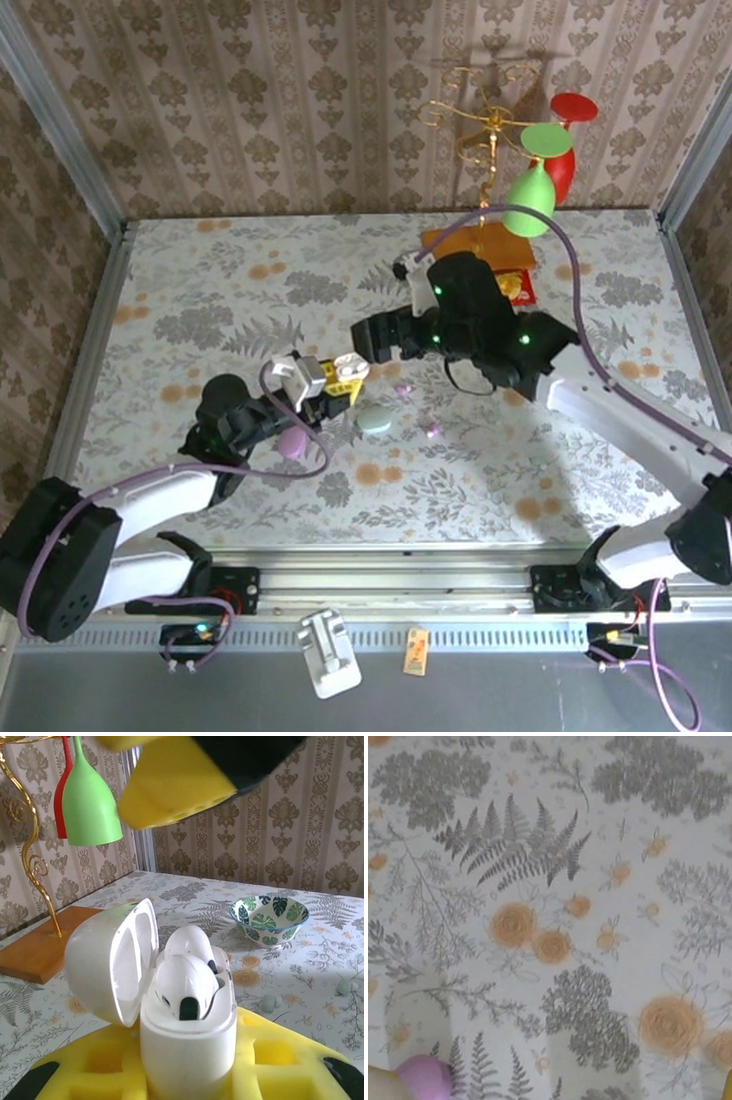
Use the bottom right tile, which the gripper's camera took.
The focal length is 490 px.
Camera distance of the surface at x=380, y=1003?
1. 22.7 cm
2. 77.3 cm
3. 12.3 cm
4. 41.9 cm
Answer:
4
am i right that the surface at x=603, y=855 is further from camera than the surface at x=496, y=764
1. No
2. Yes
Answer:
1
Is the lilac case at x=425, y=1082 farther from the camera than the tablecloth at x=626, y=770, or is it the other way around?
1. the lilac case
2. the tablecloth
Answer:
2
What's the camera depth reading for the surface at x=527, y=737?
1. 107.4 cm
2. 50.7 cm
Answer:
2
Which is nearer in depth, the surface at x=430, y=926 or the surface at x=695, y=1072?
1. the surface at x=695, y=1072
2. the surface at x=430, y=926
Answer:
1
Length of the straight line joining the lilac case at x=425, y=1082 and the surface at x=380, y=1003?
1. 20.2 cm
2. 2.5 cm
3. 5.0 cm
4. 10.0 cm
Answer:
4
